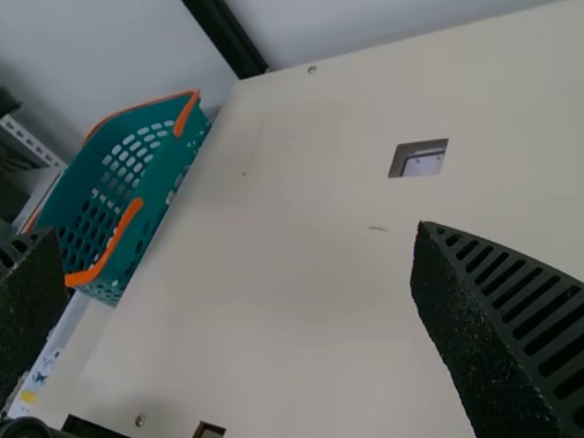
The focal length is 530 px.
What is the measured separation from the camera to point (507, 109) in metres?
0.581

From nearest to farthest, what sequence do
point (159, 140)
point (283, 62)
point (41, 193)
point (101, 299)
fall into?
point (101, 299), point (283, 62), point (159, 140), point (41, 193)

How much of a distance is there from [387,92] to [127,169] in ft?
1.864

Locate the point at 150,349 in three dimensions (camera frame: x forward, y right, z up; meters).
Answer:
(0.649, -0.177, -0.164)

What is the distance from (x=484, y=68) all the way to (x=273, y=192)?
296 mm

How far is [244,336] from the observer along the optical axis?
1.911ft

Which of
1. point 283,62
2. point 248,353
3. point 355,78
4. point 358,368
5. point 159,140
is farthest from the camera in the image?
point 159,140

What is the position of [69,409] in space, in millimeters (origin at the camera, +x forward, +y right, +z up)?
(659, -287, -245)

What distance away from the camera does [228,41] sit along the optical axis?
88.6cm

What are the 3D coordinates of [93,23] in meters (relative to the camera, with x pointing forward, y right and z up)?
(1.021, -0.383, 0.377)

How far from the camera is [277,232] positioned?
655mm

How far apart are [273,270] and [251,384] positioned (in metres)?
0.139

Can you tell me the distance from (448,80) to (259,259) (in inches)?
12.43

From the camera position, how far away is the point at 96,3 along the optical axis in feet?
3.193

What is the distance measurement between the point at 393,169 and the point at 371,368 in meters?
0.241

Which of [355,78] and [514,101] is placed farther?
[355,78]

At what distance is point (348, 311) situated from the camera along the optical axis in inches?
20.92

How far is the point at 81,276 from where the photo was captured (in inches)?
29.27

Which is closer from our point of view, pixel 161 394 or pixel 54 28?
pixel 161 394

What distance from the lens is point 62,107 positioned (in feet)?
4.316

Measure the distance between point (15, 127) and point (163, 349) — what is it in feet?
2.923

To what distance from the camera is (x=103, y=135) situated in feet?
3.306

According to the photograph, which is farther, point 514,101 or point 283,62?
point 283,62
